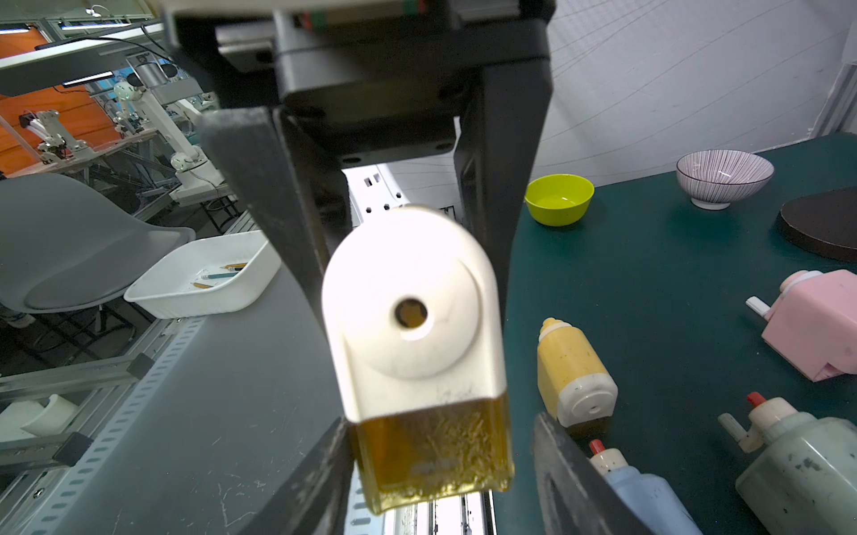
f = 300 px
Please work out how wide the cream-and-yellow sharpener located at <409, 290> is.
~45 millimetres.

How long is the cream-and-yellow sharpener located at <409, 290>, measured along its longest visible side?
~76 millimetres.

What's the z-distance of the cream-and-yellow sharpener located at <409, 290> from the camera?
~74 millimetres.

